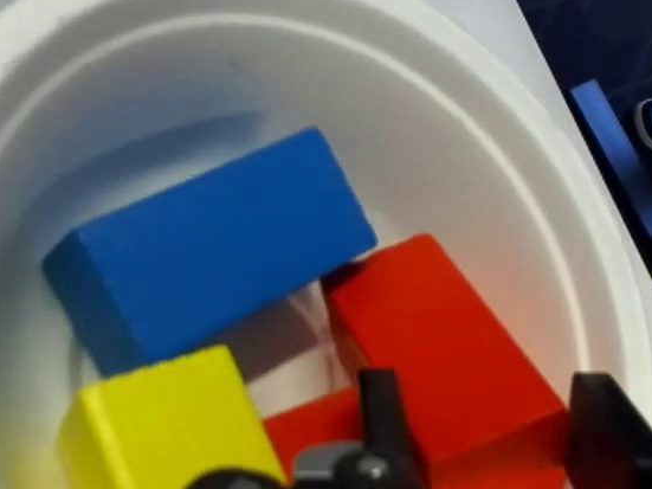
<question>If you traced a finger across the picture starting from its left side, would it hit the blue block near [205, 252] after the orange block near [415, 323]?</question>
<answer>no</answer>
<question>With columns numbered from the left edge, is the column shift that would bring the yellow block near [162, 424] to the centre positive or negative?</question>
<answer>positive</answer>
